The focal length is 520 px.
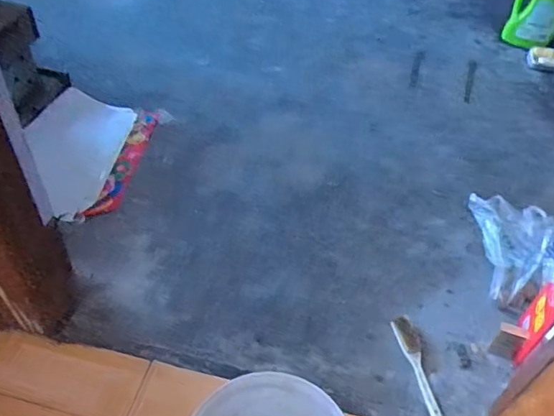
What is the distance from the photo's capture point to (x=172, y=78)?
67.92 inches

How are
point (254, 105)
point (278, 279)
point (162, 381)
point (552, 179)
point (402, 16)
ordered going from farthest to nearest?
point (402, 16), point (254, 105), point (552, 179), point (278, 279), point (162, 381)

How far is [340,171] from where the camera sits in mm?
1525

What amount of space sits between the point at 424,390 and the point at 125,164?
3.056 feet

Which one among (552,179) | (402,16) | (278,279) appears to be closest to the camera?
(278,279)

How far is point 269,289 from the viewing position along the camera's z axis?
1225 millimetres

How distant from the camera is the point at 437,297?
3.931ft

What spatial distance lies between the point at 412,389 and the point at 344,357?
15.8cm

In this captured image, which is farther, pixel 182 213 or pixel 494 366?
pixel 182 213

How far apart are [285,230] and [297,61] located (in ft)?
2.648

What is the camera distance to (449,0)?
7.134 ft

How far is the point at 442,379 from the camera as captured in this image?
3.442 feet

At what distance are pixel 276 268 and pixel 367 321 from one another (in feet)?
0.825

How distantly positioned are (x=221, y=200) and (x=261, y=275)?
0.852 feet

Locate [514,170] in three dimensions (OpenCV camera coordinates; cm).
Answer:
(70.3, -11.1, 151.4)

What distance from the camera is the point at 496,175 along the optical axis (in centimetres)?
149.6

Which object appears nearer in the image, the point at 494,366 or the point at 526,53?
the point at 494,366

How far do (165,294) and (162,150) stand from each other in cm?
46.8

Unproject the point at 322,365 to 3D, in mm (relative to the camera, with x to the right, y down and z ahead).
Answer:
(96, 327, 1071)

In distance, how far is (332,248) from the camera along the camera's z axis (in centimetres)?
131.8

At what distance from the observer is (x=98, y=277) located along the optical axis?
1.184 meters

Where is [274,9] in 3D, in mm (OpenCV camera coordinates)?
(-12, -825, 2159)

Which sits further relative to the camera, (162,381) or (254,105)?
(254,105)
